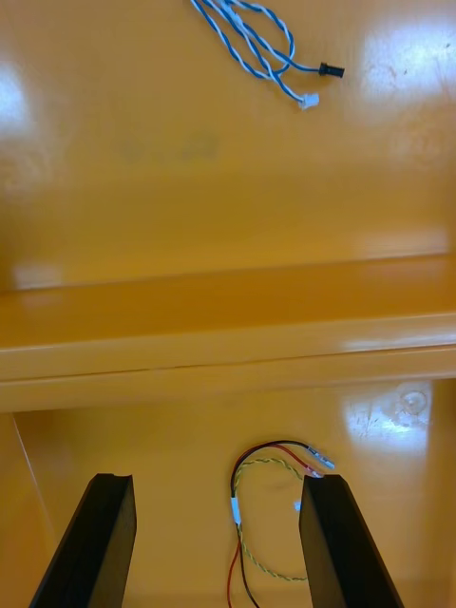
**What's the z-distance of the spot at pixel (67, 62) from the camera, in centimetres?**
16.8 centimetres

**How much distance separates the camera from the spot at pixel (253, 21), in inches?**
6.4 inches

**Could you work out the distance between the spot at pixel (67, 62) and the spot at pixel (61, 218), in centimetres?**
7.2 centimetres

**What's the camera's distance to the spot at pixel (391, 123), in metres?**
0.178 metres

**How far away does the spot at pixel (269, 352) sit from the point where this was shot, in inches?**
6.0 inches

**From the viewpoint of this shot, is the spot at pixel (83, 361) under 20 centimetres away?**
yes

